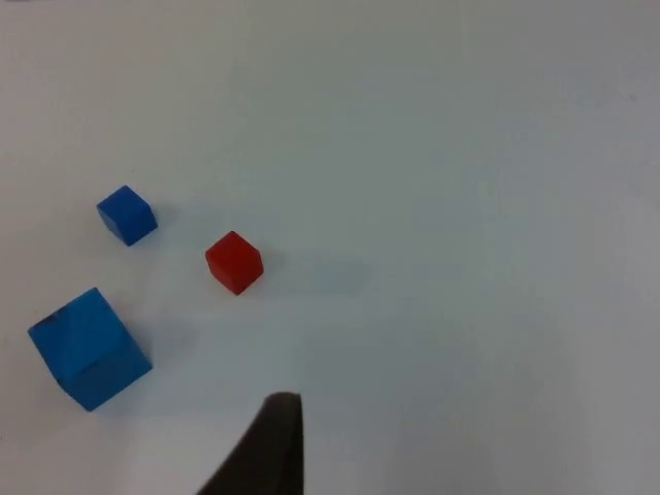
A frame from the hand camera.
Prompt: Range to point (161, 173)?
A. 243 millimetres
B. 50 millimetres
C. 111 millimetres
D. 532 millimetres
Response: D.

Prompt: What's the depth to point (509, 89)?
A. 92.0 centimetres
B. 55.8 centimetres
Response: B.

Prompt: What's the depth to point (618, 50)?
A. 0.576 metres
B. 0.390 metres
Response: A.

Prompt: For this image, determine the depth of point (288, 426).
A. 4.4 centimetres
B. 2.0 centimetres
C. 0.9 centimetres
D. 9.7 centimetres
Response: D.

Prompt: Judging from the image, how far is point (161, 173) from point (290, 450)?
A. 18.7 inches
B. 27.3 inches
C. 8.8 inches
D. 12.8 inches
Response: A.

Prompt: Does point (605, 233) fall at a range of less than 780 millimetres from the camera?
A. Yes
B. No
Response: A.

